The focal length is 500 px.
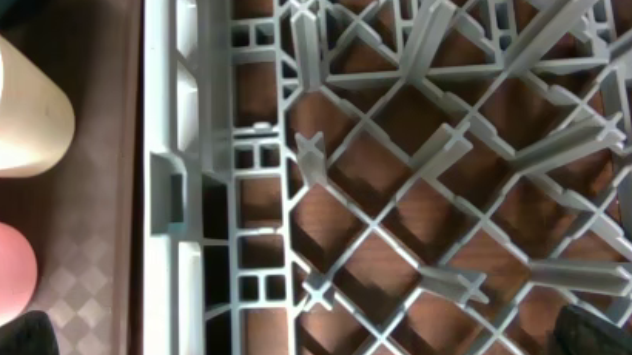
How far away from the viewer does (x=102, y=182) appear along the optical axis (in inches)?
10.76

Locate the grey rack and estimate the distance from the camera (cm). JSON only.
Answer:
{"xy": [421, 125], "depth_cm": 27.1}

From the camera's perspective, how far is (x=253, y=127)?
0.849ft

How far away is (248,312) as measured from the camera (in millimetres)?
261

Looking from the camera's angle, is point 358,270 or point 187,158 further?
point 358,270

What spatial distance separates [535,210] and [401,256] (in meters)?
0.073

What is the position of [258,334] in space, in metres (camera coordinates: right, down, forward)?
(-0.030, 0.081, 0.260)

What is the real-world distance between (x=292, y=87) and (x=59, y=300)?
0.170 m

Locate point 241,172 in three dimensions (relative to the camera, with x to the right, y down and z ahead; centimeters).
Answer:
(-3.9, -0.3, 25.7)

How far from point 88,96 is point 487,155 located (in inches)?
8.84

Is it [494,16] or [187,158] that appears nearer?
[187,158]

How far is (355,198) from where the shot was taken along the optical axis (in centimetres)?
26.9

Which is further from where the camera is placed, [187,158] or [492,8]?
[492,8]

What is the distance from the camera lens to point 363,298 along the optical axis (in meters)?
0.262

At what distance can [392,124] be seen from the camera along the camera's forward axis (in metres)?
0.271

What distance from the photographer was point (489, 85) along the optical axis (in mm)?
263

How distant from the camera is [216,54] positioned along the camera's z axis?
9.59 inches

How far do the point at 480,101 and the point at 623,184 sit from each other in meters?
0.081
